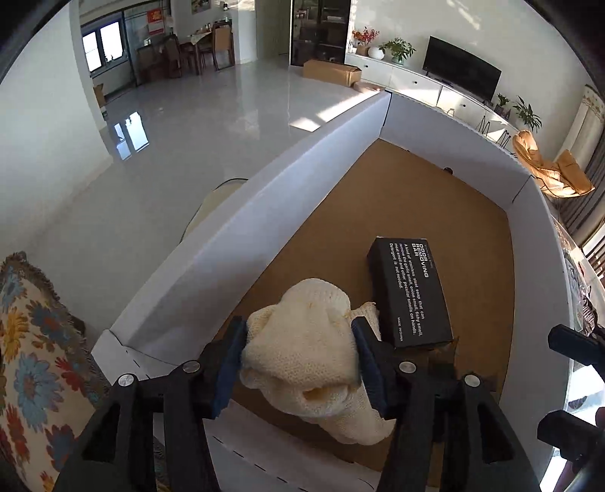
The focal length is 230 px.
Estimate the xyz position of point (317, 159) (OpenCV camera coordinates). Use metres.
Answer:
(0.018, -0.092, 0.195)

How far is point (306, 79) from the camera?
2.171 metres

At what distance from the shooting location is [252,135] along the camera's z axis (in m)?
1.417

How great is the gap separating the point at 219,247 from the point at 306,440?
0.150 m

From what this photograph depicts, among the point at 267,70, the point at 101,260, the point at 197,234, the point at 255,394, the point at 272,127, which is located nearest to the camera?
the point at 197,234

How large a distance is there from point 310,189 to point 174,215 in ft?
3.226

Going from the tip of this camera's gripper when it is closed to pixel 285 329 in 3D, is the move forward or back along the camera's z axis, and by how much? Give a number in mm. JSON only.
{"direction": "back", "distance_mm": 34}

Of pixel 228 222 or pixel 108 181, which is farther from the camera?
pixel 108 181

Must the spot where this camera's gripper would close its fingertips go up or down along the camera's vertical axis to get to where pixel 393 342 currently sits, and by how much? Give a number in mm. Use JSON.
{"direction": "down", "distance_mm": 21}

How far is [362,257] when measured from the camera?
21.9 cm

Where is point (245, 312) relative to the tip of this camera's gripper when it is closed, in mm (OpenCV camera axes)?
(-42, 6, 57)

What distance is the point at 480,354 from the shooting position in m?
0.167

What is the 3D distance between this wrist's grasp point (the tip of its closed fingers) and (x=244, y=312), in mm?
72

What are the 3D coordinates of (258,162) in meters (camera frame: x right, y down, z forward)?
(-0.219, -0.570, 1.225)

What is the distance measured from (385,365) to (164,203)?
122.2cm

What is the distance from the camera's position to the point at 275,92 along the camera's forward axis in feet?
6.360

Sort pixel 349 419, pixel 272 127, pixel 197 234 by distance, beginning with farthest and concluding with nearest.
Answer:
pixel 272 127, pixel 197 234, pixel 349 419

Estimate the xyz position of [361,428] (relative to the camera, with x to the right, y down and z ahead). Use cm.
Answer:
(3.4, 8.7, 9.6)

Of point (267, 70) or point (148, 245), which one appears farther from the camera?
point (267, 70)

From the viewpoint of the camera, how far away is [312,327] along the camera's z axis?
3.89 inches

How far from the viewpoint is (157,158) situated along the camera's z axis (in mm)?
1270

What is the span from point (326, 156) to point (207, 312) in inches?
6.85

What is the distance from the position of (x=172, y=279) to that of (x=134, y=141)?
214.7cm

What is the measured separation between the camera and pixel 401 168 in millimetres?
305

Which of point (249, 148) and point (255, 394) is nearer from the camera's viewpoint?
point (255, 394)

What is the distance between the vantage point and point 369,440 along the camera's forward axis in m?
0.093

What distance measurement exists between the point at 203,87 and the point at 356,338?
3298 mm
